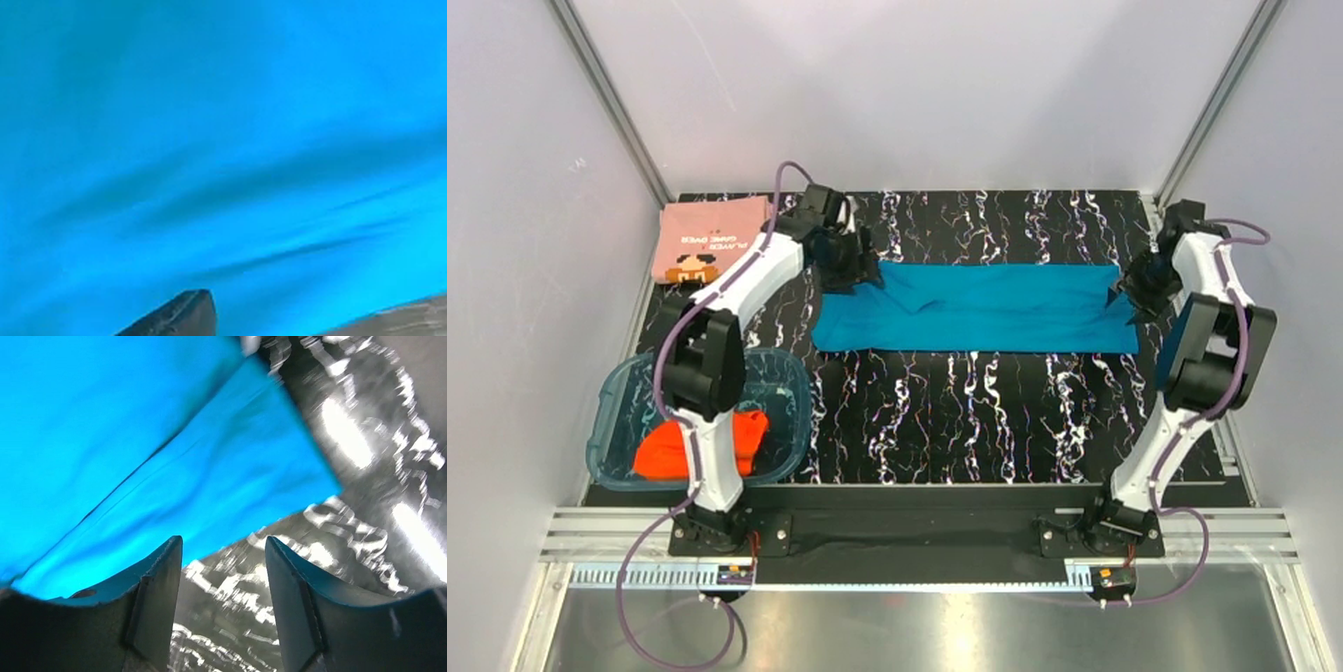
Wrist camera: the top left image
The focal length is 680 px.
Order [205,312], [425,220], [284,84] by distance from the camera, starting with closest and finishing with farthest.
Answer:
[205,312]
[284,84]
[425,220]

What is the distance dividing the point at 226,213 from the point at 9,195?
6.7cm

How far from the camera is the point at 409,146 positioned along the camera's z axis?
24.2 cm

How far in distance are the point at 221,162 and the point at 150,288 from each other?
0.050 meters

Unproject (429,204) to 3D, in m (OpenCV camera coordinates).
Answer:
(0.078, 0.014, 0.251)

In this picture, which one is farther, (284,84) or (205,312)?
(284,84)

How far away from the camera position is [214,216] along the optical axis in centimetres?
23.6

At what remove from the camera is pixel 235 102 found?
0.741ft

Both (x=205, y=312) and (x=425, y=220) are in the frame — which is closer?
(x=205, y=312)

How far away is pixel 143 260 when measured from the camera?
235 millimetres

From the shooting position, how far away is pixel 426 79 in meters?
0.235

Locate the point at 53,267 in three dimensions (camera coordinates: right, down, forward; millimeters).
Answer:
(-53, 32, 230)

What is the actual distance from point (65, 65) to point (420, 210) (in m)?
0.133

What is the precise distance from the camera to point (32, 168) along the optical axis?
0.717 feet

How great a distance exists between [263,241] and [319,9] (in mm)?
82

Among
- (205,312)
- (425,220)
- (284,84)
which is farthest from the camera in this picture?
(425,220)

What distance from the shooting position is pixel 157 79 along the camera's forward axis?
21.9cm

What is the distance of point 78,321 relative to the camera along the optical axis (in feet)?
0.780

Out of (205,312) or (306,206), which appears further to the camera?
(306,206)

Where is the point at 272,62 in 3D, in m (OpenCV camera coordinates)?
(0.016, -0.034, 0.223)

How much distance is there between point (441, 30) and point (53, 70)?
126 mm

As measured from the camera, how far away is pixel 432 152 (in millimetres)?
244
